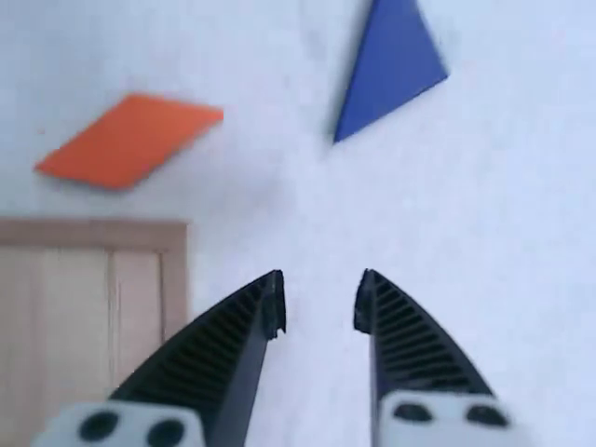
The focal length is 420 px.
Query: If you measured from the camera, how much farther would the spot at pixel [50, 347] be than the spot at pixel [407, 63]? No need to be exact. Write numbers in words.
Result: Three centimetres.
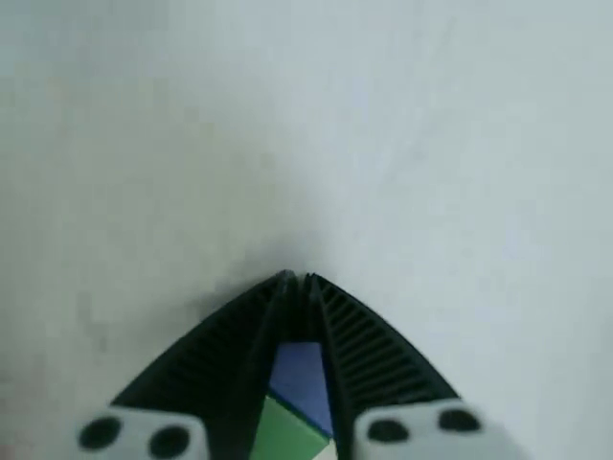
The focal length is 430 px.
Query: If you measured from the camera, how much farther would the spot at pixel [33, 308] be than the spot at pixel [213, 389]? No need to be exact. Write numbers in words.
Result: Four centimetres.
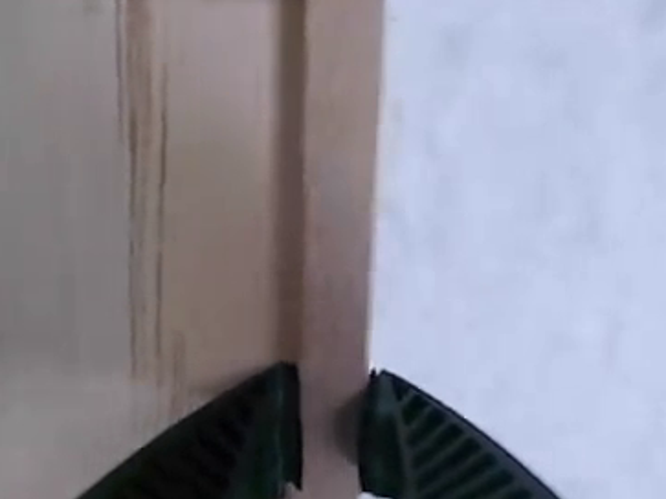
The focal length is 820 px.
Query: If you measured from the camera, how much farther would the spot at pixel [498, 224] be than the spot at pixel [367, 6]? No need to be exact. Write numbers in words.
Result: Two centimetres.
